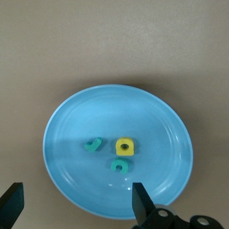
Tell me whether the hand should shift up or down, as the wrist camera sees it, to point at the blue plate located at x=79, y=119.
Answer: up
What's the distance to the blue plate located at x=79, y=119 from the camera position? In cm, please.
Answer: about 25.6 cm
